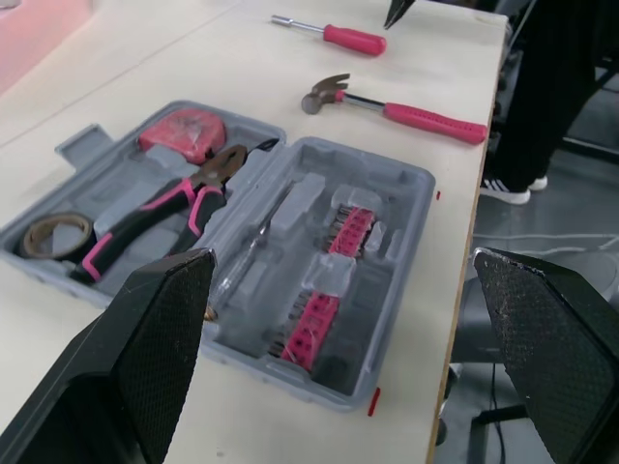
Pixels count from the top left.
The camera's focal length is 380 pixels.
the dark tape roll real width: 1.7 inches.
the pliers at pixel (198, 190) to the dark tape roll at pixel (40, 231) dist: 4.2 inches.
